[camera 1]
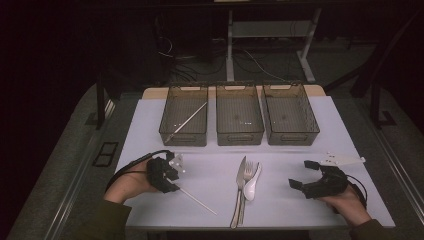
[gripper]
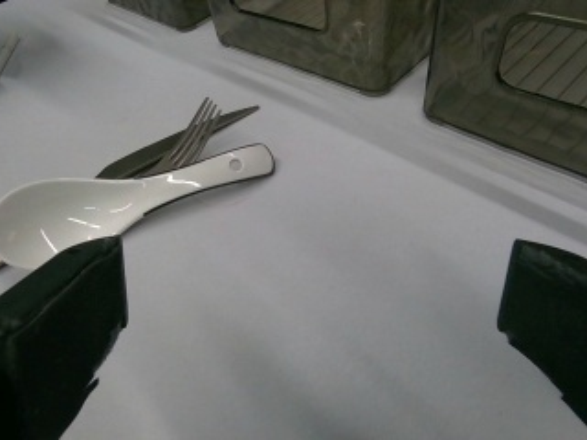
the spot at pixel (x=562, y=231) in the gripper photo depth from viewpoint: 16.1 cm
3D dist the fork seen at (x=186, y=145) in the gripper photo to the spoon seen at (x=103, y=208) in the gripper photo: 5.8 cm
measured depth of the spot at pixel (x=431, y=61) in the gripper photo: 19.5 cm
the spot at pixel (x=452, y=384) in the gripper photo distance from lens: 13.1 cm
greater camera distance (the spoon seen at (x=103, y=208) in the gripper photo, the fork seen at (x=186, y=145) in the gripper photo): The fork
